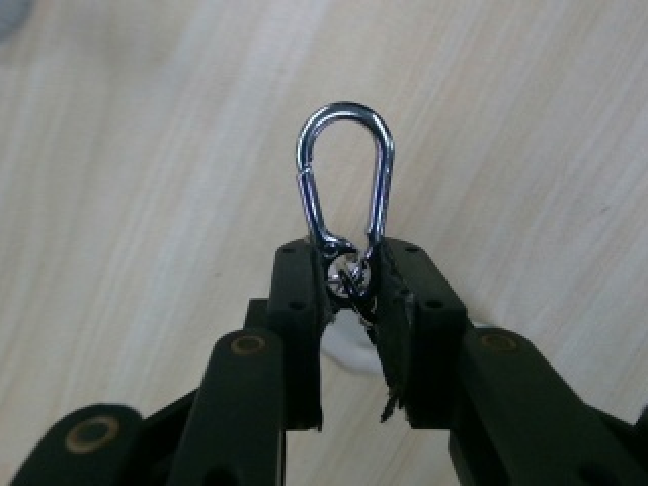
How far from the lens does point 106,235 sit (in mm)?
185

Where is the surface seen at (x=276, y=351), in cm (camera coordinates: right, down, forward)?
(-0.8, 1.7, 6.9)

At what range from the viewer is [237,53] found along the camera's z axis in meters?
0.170

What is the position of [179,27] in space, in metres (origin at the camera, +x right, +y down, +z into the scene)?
(-0.057, -0.084, 0.170)

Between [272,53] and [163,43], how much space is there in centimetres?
4.4

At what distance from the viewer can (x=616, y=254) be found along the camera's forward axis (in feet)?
0.573

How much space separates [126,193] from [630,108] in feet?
0.656

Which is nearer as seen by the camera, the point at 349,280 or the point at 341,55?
the point at 349,280

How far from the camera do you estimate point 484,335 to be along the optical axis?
2.97 inches

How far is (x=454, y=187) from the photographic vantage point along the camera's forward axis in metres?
0.174

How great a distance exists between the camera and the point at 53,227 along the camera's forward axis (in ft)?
0.607

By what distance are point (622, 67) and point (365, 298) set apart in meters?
0.142

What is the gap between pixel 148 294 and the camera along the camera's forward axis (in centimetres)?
18.7

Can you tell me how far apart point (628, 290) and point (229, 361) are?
0.571ft

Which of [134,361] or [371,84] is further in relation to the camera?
[134,361]

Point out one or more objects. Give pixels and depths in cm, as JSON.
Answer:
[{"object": "silver carabiner", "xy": [345, 173], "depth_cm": 17.5}]

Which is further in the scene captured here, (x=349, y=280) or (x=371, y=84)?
(x=371, y=84)

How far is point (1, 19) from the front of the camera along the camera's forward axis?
16.7cm
